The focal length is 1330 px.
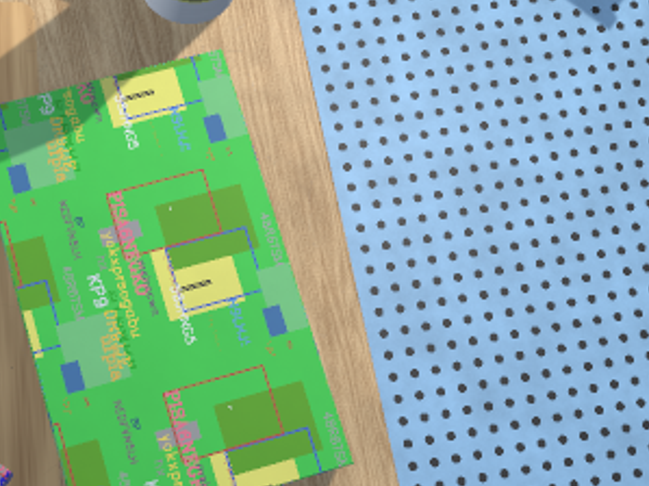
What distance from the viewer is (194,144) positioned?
0.90 m

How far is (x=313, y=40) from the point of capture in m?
1.74

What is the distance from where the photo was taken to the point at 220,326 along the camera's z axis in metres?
0.88

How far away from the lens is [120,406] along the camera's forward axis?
2.797 ft

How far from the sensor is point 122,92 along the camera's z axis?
899 mm

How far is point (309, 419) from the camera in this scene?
874mm

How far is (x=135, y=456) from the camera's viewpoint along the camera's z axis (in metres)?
0.85

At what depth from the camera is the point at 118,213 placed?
2.886 ft
